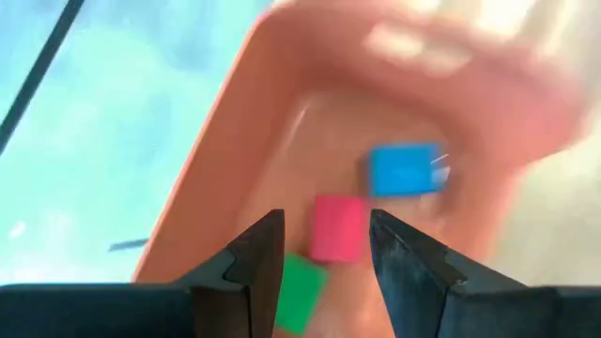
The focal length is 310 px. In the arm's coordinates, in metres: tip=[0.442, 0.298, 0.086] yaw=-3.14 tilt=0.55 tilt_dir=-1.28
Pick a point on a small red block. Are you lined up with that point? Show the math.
Small red block: pixel (341, 215)
Going straight down, the gripper lands at: (339, 224)
Offset right in the picture ≈ 0.000 m
Offset up in the picture ≈ 0.005 m
Picture right, in the arm's axes = (cos(yaw), sin(yaw)) = (cos(-3.14), sin(-3.14)) = (-1.000, -0.002)
Picture up, in the arm's axes = (-sin(yaw), cos(yaw)) = (0.002, -1.000)
Move = offset right × picture right + offset up × picture up = 0.000 × (-1.000, -0.002) + 0.005 × (0.002, -1.000) = (0.000, -0.005) m
Target = tip + move = (0.442, 0.298) + (0.000, -0.005) = (0.442, 0.293) m
Distance to move = √(0.000² + (-0.005)²) = 0.005 m
Lined up (within 0.02 m)? 0.005 < 0.02, so yes
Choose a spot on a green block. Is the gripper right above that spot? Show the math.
Green block: pixel (305, 276)
Going straight down, the gripper lands at: (339, 224)
Offset right in the picture ≈ -0.020 m
Offset up in the picture ≈ -0.028 m
Picture right, in the arm's axes = (cos(yaw), sin(yaw)) = (cos(-3.14), sin(-3.14)) = (-1.000, -0.002)
Picture up, in the arm's axes = (-sin(yaw), cos(yaw)) = (0.002, -1.000)
Move = offset right × picture right + offset up × picture up = -0.020 × (-1.000, -0.002) + (-0.028) × (0.002, -1.000) = (0.020, 0.028) m
Target = tip + move = (0.442, 0.298) + (0.020, 0.028) = (0.462, 0.326) m
Distance to move = √(0.020² + 0.028²) = 0.034 m
Lined up (within 0.02 m)? 0.034 ≥ 0.02, so no
